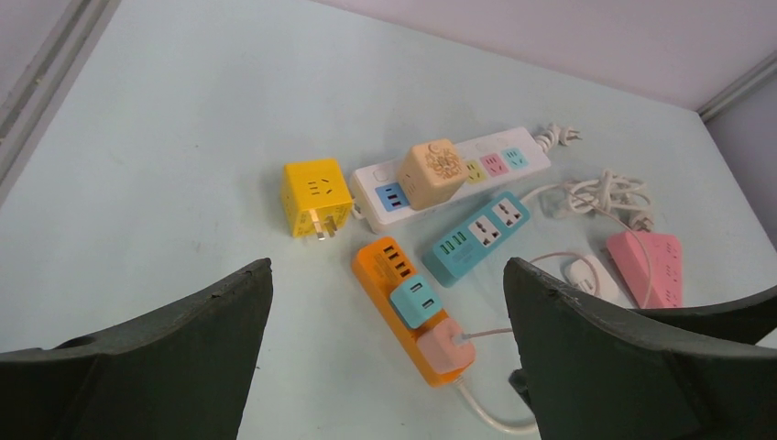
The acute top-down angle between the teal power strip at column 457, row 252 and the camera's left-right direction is 41 degrees.
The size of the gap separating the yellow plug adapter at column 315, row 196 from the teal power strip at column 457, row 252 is 9.8 cm.
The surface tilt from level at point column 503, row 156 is 0 degrees.
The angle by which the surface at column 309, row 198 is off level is 1 degree.
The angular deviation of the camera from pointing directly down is 34 degrees.
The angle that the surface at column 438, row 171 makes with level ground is 4 degrees.
